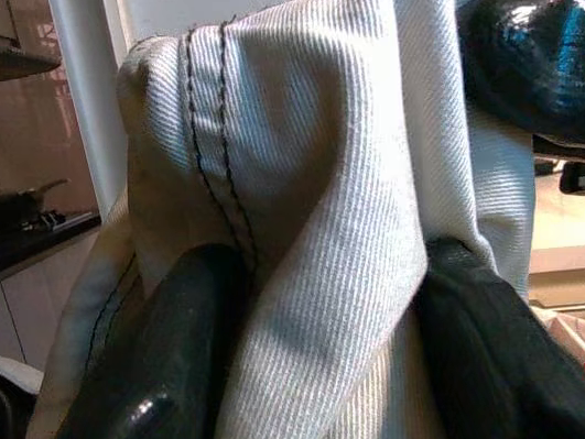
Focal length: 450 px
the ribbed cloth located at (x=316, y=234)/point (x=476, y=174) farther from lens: point (x=476, y=174)
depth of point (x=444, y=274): 7.8 centimeters
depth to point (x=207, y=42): 8.0 centimeters
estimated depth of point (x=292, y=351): 6.4 centimeters
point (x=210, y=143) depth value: 8.0 centimeters
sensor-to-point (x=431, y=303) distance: 7.6 centimeters
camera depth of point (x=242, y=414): 6.2 centimeters
